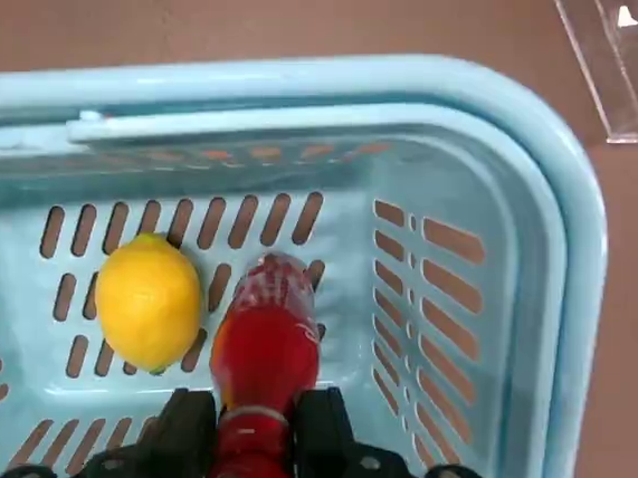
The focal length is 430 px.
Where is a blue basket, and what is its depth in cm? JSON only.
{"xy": [549, 223], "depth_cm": 12.0}
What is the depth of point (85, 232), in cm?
29.5
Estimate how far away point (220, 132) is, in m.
0.114
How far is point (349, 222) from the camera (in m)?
0.293
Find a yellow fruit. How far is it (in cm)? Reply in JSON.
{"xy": [150, 302], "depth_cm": 25.1}
